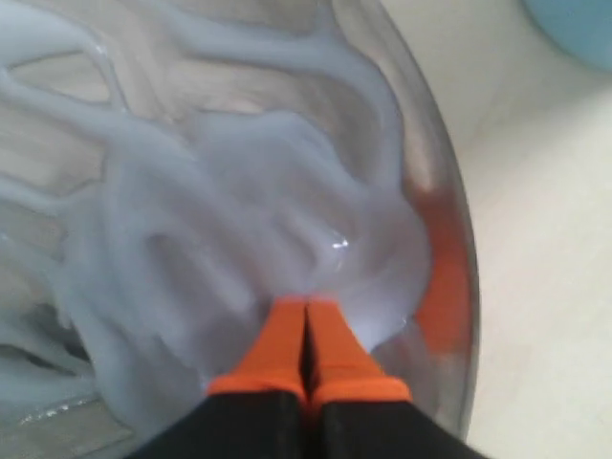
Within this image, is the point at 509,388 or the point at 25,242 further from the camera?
the point at 509,388

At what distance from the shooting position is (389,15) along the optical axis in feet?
0.404

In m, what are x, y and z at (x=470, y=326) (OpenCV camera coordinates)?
(0.048, 0.034, 0.137)

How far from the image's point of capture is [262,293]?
120 mm

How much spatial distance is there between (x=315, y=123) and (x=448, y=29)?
0.046 m

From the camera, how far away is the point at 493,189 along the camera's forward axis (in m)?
0.138

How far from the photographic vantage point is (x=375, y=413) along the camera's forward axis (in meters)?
0.071

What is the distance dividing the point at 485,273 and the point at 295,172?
0.066 m

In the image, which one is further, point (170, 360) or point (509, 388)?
point (509, 388)

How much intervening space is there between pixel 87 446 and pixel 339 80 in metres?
0.109

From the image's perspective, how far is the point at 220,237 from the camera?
117 mm

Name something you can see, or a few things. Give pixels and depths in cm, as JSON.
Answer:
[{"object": "soap", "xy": [240, 220], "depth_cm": 11.8}]

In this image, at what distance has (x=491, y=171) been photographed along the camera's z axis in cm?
13.7

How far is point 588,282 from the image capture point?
0.151m

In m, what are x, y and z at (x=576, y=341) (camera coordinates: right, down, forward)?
(0.087, 0.043, 0.152)

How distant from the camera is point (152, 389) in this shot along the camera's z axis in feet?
0.383

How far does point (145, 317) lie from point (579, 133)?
134 mm
